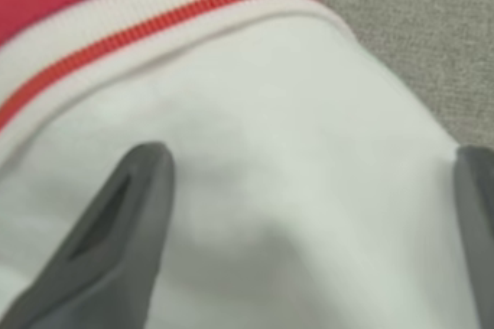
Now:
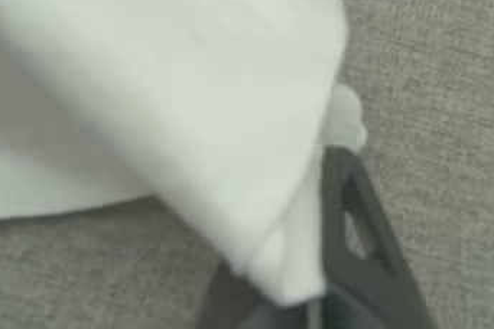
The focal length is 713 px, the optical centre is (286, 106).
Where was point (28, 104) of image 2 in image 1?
out of view
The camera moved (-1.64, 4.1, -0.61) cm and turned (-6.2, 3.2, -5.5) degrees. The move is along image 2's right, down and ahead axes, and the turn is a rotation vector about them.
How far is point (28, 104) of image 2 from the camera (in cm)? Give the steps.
Match in image 1: out of view, so can't triangulate
Depth by eye ≈ 11.7 cm
